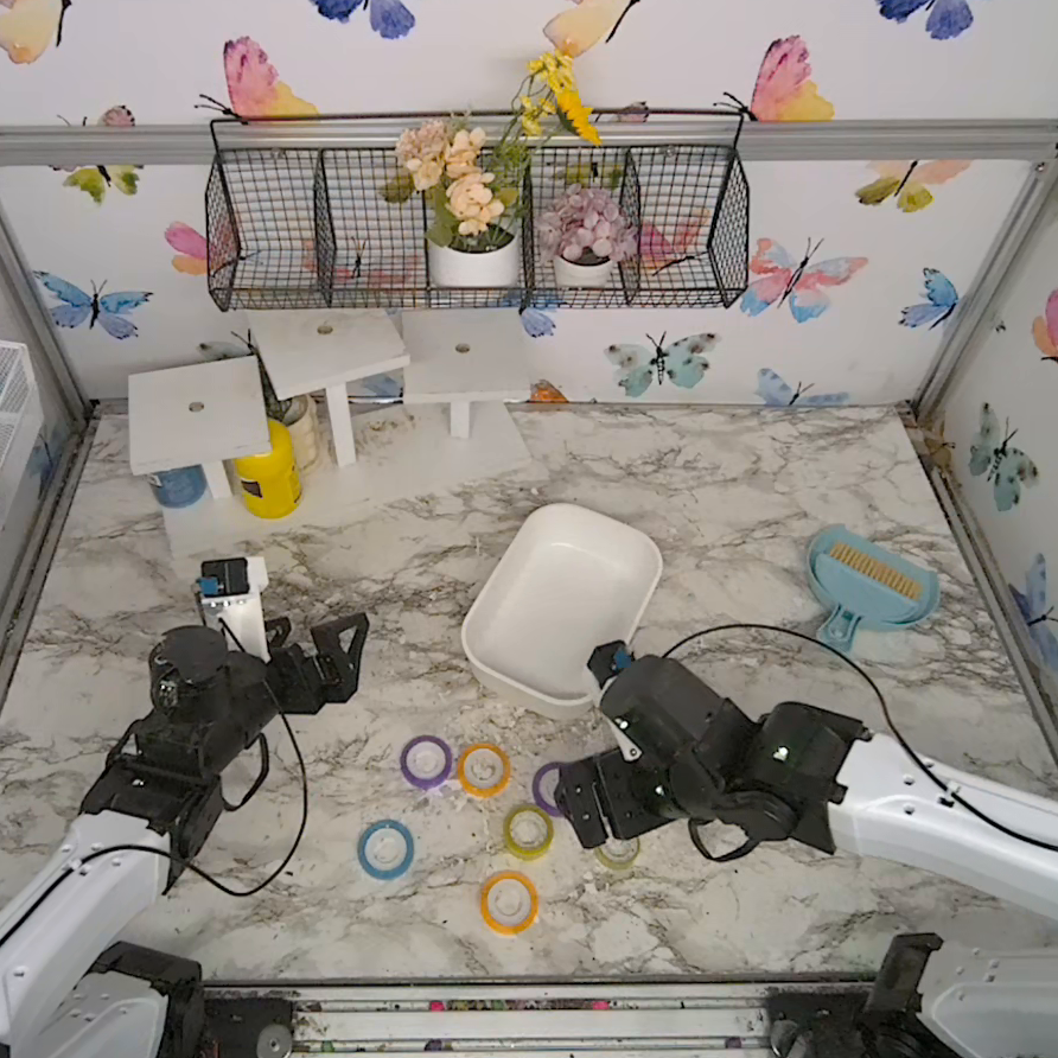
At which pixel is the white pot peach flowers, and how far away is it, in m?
(467, 182), 0.820 m
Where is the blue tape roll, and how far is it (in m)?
(364, 861), 0.850 m
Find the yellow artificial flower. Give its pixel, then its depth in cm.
(560, 93), 82.9 cm
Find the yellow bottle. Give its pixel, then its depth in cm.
(268, 485), 104.0 cm
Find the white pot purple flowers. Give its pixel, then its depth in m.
(587, 230), 0.889 m
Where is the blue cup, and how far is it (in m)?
(184, 486), 1.077 m
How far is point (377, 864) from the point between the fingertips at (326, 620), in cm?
23.8
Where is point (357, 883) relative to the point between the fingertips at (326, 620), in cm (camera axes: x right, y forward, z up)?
2.9, -0.3, -24.7
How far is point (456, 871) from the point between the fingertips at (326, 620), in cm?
26.8
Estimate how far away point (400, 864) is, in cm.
85.0
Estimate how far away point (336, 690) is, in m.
0.759
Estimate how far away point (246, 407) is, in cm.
102.3
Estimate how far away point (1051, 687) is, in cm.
102.1
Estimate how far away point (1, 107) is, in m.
0.941
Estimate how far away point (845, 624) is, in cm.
98.5
